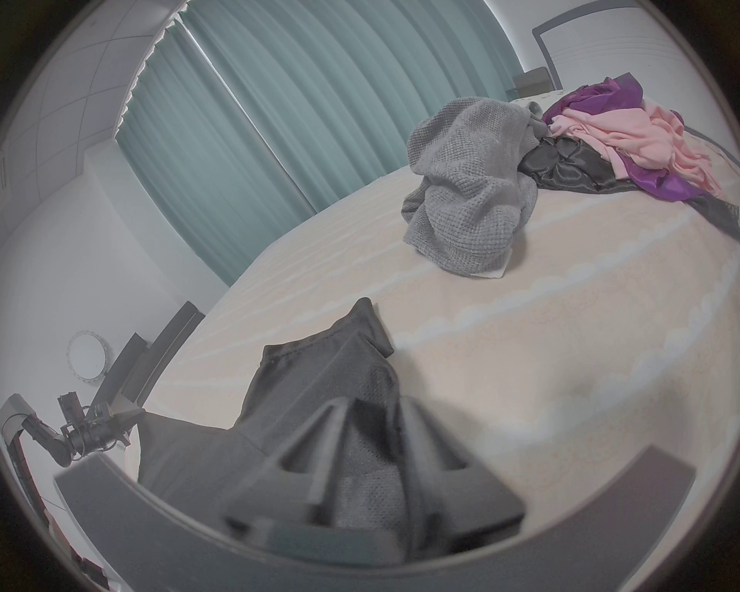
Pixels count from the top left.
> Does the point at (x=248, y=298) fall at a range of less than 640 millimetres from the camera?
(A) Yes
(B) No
A
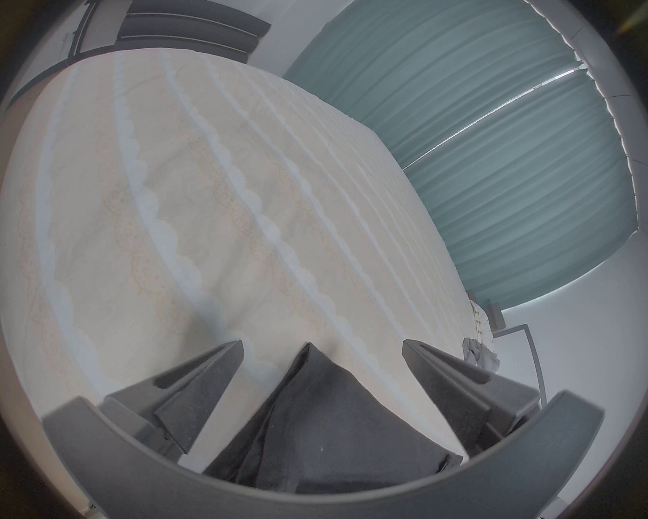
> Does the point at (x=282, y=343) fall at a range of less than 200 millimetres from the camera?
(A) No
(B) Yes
B
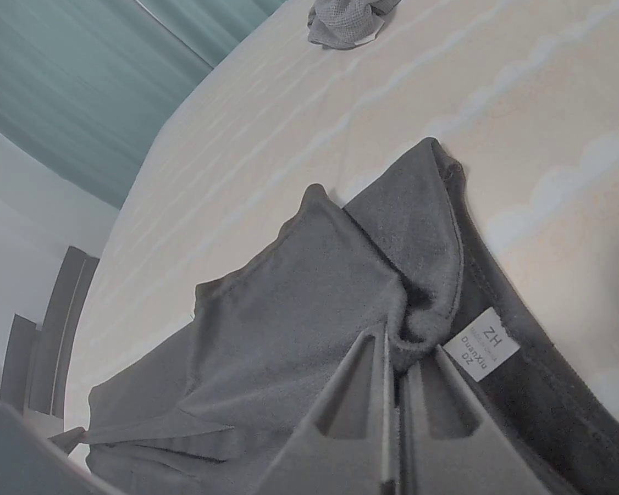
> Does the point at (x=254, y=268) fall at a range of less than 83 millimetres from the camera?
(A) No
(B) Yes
A
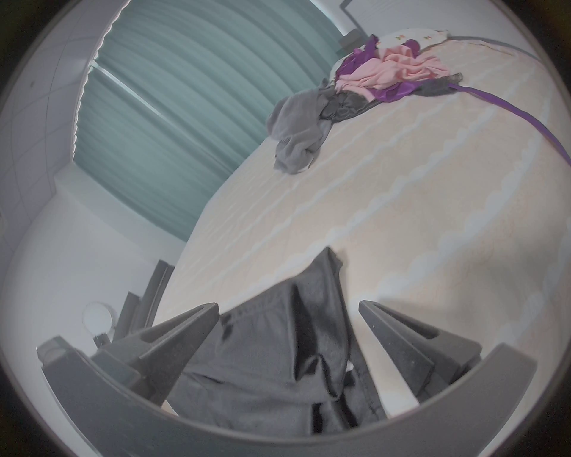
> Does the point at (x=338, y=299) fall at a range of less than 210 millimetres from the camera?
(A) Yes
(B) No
A
